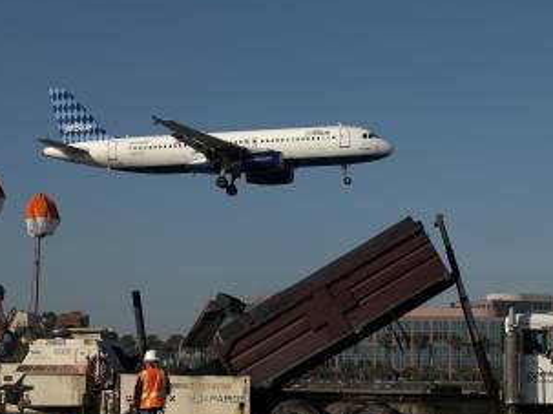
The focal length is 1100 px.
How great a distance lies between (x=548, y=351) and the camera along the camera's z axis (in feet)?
54.2

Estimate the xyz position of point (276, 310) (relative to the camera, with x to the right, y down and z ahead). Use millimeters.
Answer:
(0, 1513, 15999)

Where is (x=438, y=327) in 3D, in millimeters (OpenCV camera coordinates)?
(2556, 1897, 17282)

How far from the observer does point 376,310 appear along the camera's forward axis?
15.9 m

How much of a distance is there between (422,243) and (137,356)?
498cm

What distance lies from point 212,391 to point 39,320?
3666 millimetres

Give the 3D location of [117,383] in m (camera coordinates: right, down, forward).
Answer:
(-2.38, 2.66, 16.52)

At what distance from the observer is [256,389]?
16207 mm

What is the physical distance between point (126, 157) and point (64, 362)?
38024 millimetres

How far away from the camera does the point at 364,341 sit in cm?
1647

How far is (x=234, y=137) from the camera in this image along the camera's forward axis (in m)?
51.9

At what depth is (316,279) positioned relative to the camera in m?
16.1

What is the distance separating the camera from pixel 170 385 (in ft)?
52.7

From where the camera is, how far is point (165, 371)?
16.0 m

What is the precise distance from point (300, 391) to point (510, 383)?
123 inches

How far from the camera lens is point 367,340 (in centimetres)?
1647

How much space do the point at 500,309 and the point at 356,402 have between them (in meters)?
6.52

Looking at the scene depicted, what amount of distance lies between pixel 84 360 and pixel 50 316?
5.15 feet
